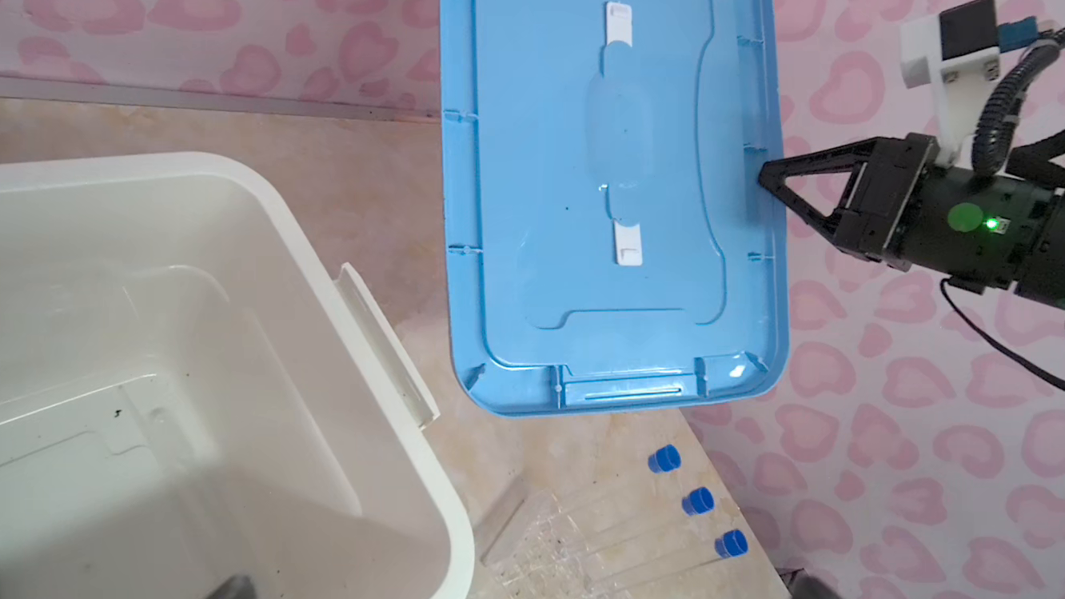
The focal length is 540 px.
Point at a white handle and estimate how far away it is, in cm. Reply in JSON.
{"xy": [396, 362], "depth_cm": 28.5}
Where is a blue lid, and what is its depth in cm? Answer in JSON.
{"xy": [610, 65], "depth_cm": 35.9}
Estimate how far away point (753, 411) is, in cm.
71.4
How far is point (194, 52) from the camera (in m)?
0.49
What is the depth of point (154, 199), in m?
0.26
